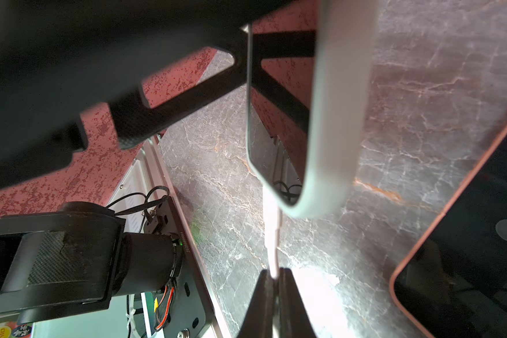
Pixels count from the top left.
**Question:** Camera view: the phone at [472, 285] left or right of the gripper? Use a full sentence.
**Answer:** In this image, the phone at [472, 285] sits on the gripper's right.

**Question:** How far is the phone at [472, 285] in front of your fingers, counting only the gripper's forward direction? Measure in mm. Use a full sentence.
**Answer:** The forward offset of the phone at [472, 285] from the gripper's fingertips along the gripper's pointing direction is 8 millimeters.

